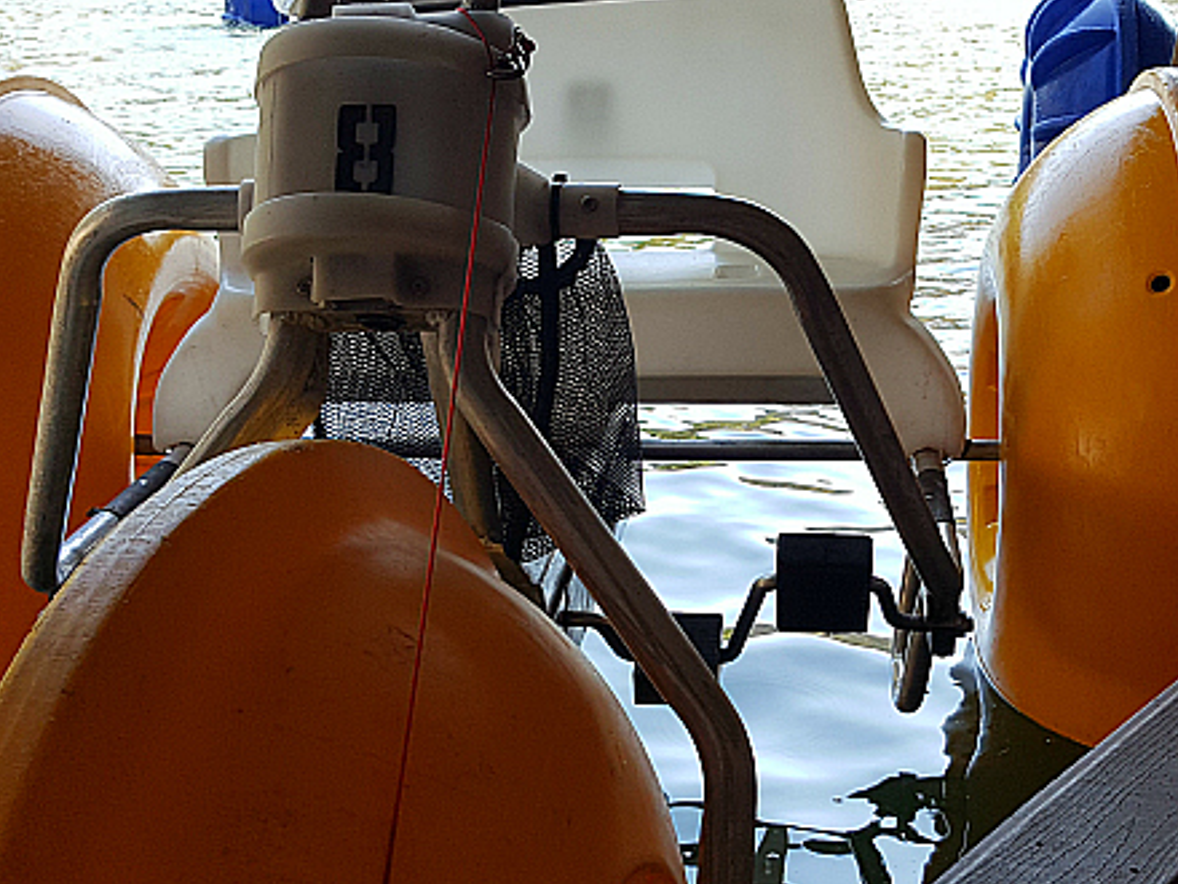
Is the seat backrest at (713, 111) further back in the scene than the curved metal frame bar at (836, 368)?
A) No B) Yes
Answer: B
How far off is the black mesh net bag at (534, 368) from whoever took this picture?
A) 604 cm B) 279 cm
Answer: B
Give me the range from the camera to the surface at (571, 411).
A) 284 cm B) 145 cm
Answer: A
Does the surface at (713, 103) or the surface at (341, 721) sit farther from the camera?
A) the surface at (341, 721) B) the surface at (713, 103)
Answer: B
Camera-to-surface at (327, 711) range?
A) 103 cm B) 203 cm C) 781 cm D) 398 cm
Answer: B
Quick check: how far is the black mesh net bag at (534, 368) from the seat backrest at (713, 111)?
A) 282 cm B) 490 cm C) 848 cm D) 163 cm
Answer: D
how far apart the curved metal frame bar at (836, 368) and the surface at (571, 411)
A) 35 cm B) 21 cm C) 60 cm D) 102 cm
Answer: A
